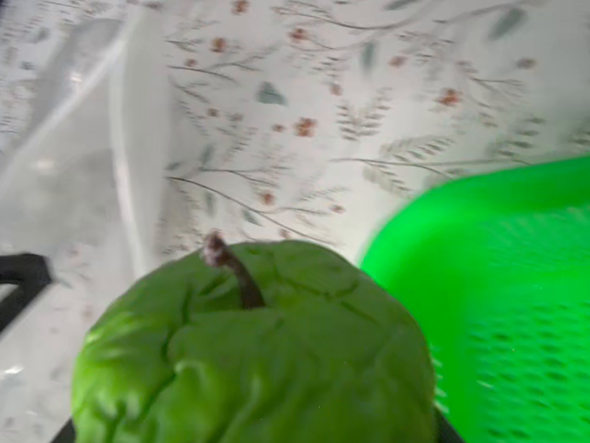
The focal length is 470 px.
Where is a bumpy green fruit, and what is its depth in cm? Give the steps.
Pixel: (251, 370)
Opposite edges: (72, 415), (436, 415)
Size in the image = 436 - 72 = 364 px
Actual size ~ 5.3 cm
Depth = focal length * actual size / size in the image = 470 * 5.3 / 364 = 6.8 cm
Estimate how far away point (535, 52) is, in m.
0.312
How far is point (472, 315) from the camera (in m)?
0.283
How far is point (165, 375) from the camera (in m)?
0.068
